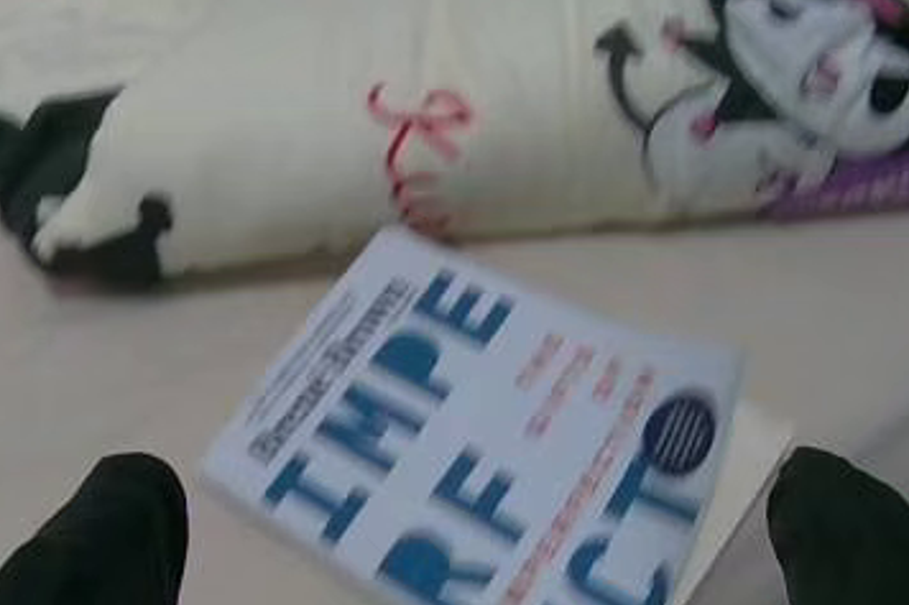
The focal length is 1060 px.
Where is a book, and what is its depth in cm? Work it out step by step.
Position in the image: (527, 470)
Edge pixels: (313, 313), (704, 574)
Apparent size = √((704 - 313)² + (574 - 313)²) = 470 px
Actual size ≈ 19.8 cm
Distance from the camera = focal length × actual size / apparent size = 1060 × 19.8 / 470 = 44.7 cm
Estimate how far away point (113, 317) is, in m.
0.521
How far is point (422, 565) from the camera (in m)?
0.402
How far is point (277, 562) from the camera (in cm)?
42.7
